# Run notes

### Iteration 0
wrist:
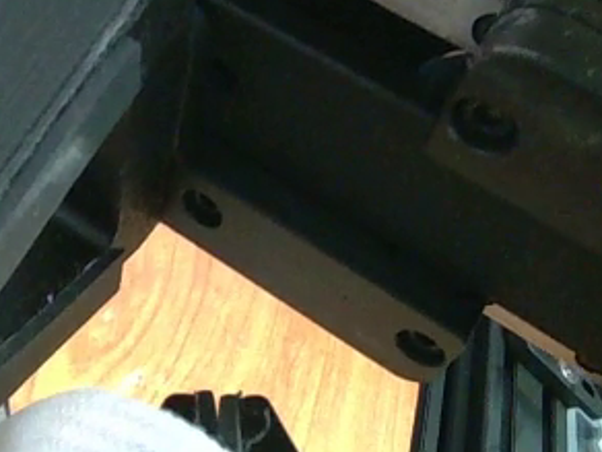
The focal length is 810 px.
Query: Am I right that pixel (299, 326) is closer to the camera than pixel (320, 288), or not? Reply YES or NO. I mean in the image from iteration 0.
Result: NO.
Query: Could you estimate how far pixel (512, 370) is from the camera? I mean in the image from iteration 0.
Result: 15.4 inches.

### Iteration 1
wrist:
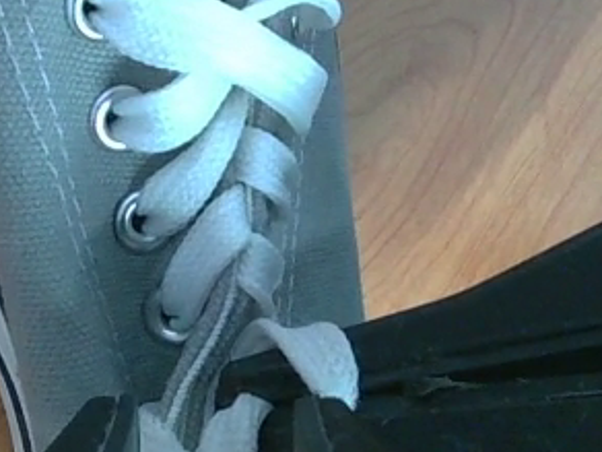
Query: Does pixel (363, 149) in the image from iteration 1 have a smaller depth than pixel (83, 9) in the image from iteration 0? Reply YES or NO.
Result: NO.
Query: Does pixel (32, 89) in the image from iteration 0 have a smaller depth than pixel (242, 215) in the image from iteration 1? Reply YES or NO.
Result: YES.
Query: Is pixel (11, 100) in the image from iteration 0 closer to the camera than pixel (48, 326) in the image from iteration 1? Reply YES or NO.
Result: YES.
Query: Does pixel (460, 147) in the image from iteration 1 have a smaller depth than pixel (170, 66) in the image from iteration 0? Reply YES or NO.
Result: NO.
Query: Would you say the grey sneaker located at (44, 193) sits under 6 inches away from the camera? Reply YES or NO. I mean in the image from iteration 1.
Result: YES.
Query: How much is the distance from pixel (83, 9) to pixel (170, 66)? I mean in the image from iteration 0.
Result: 0.9 inches.
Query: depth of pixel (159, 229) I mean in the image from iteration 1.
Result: 4.4 inches.
